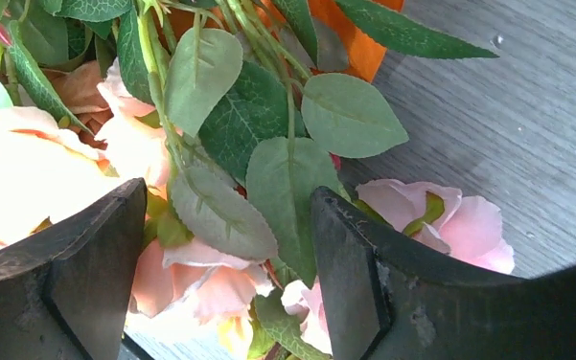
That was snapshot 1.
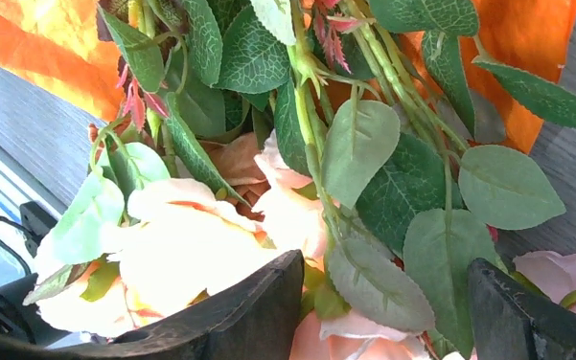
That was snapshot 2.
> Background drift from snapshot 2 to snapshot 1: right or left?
Left.
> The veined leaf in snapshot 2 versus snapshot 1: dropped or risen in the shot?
Dropped.
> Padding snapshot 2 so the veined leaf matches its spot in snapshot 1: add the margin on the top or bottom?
Bottom.
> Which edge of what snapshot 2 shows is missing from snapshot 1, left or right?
Left.
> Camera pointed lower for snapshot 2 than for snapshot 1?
No.
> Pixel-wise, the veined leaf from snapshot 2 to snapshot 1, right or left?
Left.
